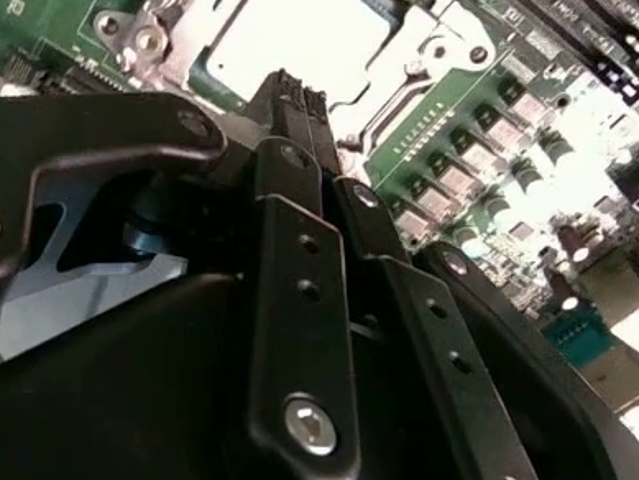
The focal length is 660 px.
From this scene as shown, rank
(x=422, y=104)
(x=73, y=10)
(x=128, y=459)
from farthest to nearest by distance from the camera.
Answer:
(x=422, y=104) > (x=73, y=10) > (x=128, y=459)

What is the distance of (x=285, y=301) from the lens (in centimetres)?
8.4

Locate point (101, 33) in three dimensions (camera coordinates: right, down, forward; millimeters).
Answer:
(-65, -62, 188)

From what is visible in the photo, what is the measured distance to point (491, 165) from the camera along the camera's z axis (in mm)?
223

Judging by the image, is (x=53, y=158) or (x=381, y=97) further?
(x=381, y=97)

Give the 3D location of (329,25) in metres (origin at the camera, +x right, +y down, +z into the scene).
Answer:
(0.003, -0.061, 0.186)

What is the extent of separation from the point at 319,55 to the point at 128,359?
0.138 metres

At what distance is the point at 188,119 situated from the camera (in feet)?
0.383

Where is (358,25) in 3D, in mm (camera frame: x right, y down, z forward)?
(11, -61, 187)

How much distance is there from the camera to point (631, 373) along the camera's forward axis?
247 millimetres

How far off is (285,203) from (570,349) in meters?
0.195

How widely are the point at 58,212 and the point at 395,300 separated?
53 millimetres

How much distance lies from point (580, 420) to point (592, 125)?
0.452 ft

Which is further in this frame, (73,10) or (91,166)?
(73,10)

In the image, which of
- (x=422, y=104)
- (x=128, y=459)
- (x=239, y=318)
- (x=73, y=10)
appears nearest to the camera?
(x=128, y=459)

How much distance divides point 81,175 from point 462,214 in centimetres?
16.6

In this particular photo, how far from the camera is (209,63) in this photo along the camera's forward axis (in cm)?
19.0

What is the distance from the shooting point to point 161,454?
0.065 meters

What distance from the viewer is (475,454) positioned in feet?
0.258

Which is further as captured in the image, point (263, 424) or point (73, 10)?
point (73, 10)

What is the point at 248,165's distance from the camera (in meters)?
0.124

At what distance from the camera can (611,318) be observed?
0.233m
